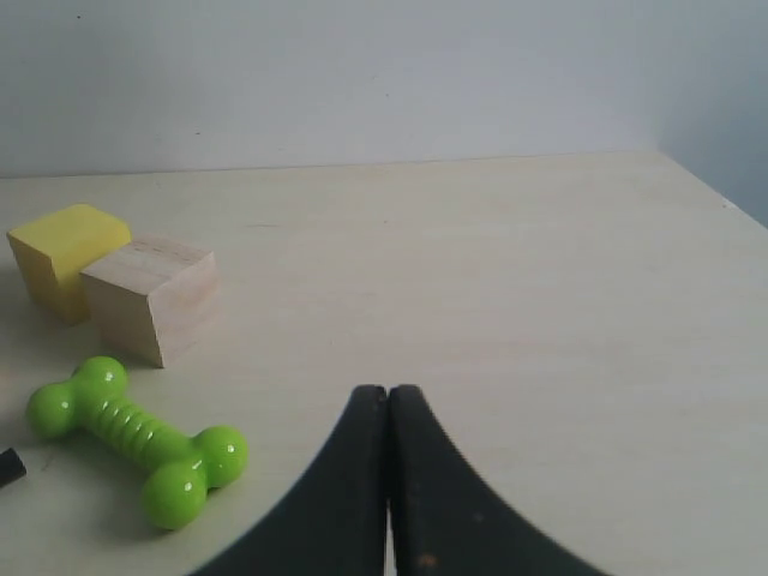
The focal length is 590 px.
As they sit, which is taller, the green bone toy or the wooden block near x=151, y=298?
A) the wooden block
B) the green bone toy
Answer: A
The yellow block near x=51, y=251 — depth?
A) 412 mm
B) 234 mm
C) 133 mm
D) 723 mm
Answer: A
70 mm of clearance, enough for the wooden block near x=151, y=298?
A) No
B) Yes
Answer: A
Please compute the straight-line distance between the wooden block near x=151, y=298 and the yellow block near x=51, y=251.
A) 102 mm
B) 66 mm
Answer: A
